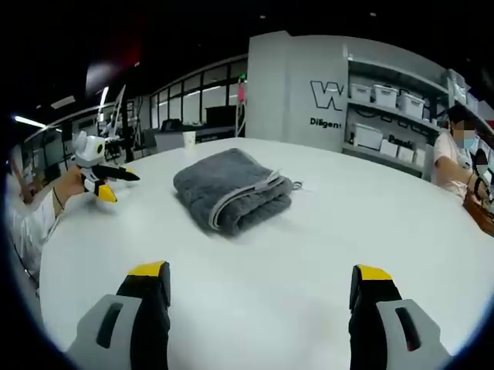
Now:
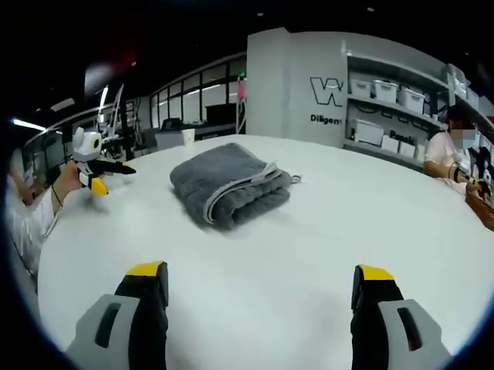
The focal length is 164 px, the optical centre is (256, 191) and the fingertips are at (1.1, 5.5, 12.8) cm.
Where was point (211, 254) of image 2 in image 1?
[216, 260]
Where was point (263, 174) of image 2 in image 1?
[266, 182]
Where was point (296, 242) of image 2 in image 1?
[298, 248]
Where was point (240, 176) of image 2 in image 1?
[244, 184]
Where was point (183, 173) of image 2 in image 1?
[187, 178]
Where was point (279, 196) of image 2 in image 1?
[281, 202]
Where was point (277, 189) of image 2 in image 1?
[279, 196]
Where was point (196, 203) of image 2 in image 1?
[201, 210]
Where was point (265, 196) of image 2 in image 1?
[269, 202]
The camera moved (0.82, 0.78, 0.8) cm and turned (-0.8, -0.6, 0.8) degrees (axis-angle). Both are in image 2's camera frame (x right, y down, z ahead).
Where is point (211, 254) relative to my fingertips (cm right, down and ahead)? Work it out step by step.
Same point in image 1: (216, 260)
Lens distortion: small
Without the rotation = (216, 260) rotated by (0.8, 0.6, -0.8) degrees = (219, 258)
Parallax in x = 219 - 211 = 8 px, too small to triangulate
Depth by eye ≈ 17.4 cm
Right of the camera ≈ -5.2 cm
Down from the camera ≈ 7.3 cm
From the fingertips = (right, down, depth) - fingertips = (-5.2, 7.3, 17.4) - (1.1, 5.5, 12.8) = (-6.3, 1.8, 4.6) cm
Between the fingers? no
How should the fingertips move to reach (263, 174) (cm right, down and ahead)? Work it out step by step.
Same point in image 1: (266, 182)
Lens distortion: small
Without the rotation = (266, 182) rotated by (0.8, 0.6, -0.8) degrees = (268, 180)
Parallax in y = 180 - 174 = 6 px, too small to triangulate
Depth by eye ≈ 25.3 cm
Right of the camera = (x - centre x) * depth / focal length = (263 - 256) * 25.3 / 164 = 1.1 cm
Down from the camera = (y - centre y) * depth / focal length = (174 - 191) * 25.3 / 164 = -2.6 cm
From the fingertips = (right, down, depth) - fingertips = (1.1, -2.6, 25.3) - (1.1, 5.5, 12.8) = (0.0, -8.1, 12.5) cm
Between the fingers? no
